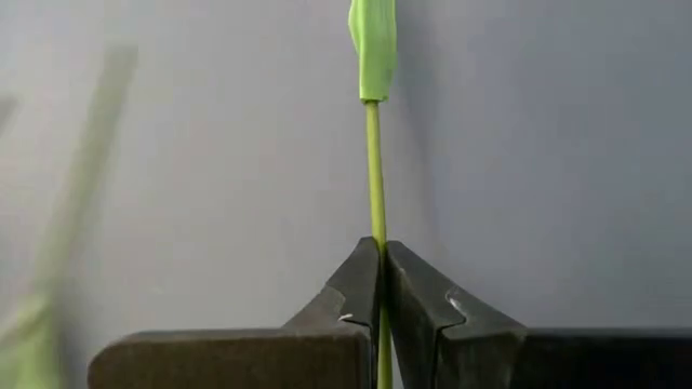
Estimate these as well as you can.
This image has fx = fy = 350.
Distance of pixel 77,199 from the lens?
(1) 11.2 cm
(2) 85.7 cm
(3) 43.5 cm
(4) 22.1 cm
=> (4)
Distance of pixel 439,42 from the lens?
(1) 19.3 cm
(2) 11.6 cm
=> (1)
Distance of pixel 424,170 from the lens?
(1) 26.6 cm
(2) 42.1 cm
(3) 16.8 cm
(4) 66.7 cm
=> (3)
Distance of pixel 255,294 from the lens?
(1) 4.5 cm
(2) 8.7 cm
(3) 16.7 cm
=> (3)
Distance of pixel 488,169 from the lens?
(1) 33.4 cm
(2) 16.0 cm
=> (2)
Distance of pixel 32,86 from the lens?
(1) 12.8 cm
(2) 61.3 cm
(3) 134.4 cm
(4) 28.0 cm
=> (4)
